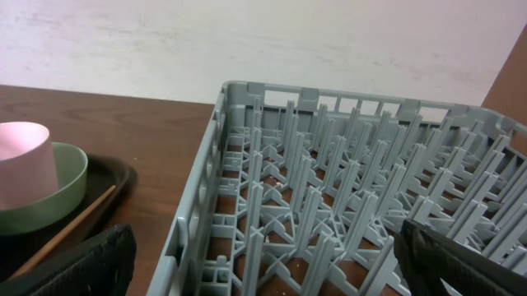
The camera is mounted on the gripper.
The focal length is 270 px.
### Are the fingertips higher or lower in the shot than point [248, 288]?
Higher.

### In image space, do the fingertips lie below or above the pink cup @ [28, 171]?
Below.

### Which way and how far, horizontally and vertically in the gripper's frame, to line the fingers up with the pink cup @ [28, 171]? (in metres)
0.218 left / 0.052 down

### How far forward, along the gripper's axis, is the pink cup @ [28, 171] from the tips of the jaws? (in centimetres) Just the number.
14.2

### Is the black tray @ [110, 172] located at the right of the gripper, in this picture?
Nope.

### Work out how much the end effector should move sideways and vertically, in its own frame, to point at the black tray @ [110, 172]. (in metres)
0.206 left / 0.110 down

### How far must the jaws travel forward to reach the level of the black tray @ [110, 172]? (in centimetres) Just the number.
24.1

